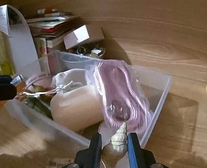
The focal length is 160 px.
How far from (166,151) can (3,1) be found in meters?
0.632

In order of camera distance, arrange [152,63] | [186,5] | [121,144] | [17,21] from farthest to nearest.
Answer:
[152,63] → [17,21] → [186,5] → [121,144]

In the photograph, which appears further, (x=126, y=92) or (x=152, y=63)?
(x=152, y=63)

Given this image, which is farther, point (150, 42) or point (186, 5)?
point (150, 42)

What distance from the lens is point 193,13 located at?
26.8 centimetres

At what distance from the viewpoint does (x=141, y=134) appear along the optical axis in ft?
0.557

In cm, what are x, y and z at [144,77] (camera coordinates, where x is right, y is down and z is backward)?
(6.7, -1.2, -25.3)

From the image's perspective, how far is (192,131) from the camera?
222 millimetres

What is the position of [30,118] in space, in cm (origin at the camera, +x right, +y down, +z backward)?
(-10.8, 4.9, -20.8)

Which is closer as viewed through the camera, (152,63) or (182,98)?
(182,98)

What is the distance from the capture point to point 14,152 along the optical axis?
0.209 m

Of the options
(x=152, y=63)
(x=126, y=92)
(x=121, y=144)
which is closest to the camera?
(x=121, y=144)

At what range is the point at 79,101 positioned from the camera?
0.200 m

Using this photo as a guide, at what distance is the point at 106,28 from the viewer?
1.238 ft

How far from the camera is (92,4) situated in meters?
0.356

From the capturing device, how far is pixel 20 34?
33.1 centimetres

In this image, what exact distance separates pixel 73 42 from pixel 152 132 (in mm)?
257

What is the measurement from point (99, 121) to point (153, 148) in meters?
0.090

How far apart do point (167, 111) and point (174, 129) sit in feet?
0.149

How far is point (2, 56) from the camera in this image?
373mm

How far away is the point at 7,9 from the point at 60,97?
228 millimetres

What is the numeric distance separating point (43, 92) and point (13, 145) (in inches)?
4.37

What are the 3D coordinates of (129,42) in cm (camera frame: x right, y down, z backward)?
(6.3, -10.5, -37.2)
